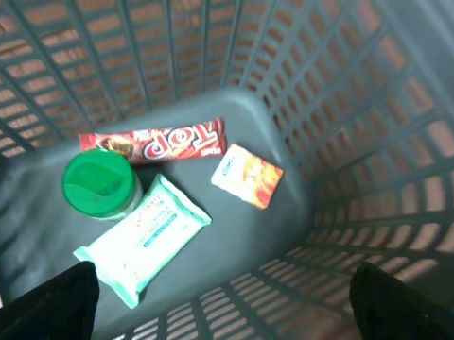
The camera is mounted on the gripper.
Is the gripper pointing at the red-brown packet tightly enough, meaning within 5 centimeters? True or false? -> false
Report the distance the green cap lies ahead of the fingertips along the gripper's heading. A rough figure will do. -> 19 centimeters
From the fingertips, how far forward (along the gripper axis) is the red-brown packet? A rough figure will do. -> 28 centimeters
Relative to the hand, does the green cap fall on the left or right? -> left
